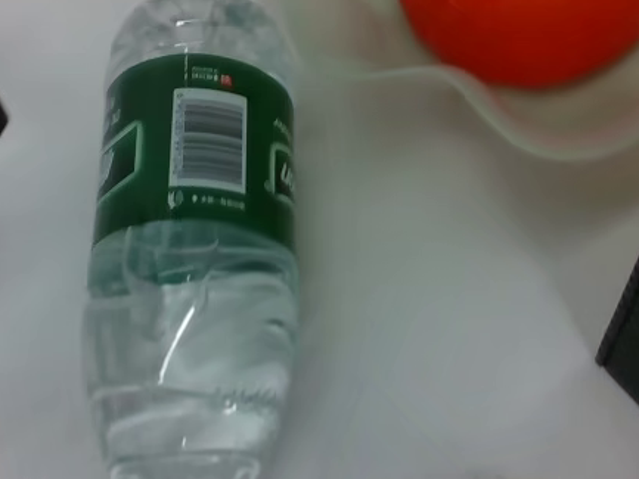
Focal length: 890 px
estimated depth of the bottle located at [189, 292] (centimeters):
22.4
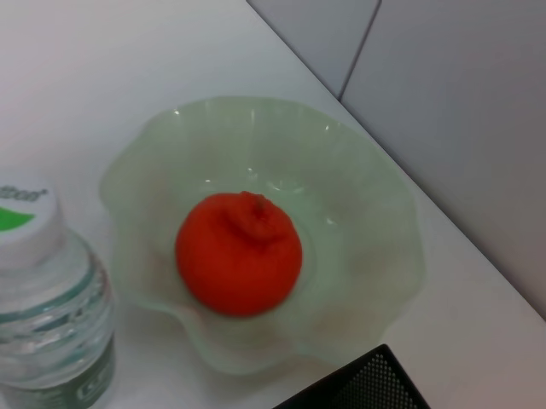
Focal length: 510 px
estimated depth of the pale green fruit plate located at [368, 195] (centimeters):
41.0
